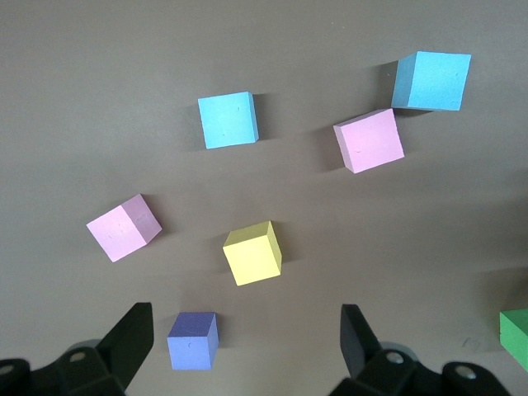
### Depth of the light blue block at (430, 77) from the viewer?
Roughly 355 millimetres.

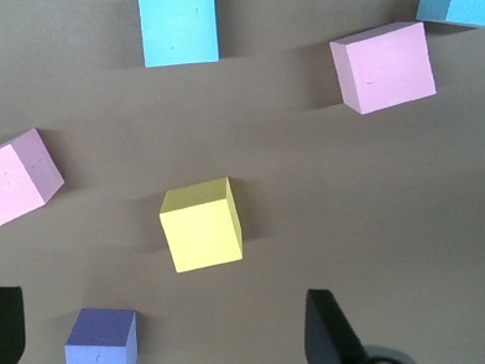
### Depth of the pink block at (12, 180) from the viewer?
Roughly 428 millimetres.

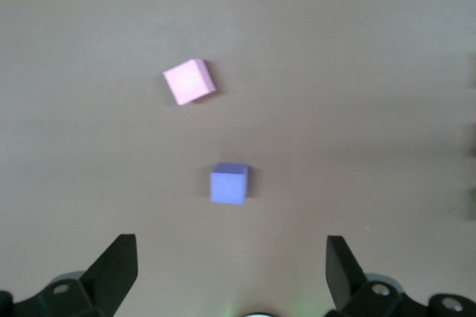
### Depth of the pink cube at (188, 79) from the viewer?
Roughly 568 millimetres.

